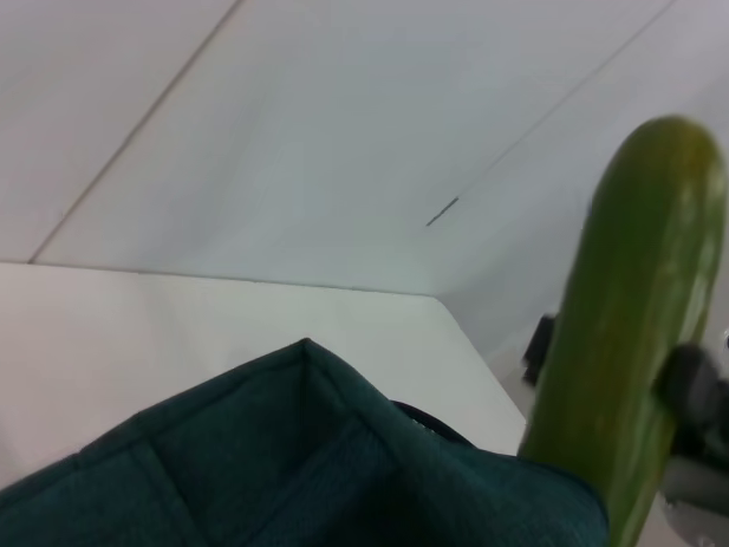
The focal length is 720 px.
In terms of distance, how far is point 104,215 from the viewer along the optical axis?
43.1 cm

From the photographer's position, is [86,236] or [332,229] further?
[332,229]

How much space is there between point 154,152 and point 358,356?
12.52 inches

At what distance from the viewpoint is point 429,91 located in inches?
20.05

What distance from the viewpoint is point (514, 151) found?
26.72 inches

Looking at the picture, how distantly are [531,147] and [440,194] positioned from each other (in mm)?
103

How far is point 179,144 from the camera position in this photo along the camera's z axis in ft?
1.355

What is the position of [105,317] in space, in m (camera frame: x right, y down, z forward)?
(-0.163, 0.028, 0.454)

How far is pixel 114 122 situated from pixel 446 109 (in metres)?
0.260

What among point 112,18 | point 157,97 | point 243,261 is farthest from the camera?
point 243,261

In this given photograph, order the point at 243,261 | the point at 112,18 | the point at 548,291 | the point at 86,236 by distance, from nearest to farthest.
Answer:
the point at 112,18
the point at 86,236
the point at 243,261
the point at 548,291

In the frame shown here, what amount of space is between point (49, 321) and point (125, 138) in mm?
118

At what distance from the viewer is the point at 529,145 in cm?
68.7

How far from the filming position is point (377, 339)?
719 mm

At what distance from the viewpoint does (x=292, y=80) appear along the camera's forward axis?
0.419m

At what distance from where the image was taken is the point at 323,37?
1.320 ft

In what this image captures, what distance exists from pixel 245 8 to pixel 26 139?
0.124 metres

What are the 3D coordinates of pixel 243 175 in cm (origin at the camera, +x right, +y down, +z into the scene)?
(-7.9, -6.5, 47.4)

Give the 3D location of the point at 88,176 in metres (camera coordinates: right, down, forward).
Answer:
(-0.151, -0.053, 0.395)

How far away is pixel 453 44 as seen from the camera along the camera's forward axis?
476 mm

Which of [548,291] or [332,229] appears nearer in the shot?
[332,229]

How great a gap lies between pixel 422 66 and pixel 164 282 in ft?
0.774

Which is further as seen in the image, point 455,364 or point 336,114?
point 455,364
